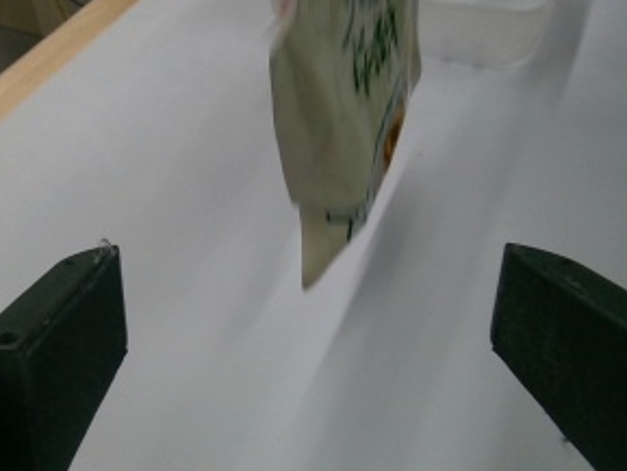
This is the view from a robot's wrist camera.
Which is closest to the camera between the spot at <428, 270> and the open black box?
I can't tell, because I don't see any open black box.

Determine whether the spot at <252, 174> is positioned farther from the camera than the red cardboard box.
I can't spot any red cardboard box.

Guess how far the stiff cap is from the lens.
The camera can't see the stiff cap from here.

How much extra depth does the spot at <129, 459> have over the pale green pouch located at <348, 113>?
5.7 centimetres

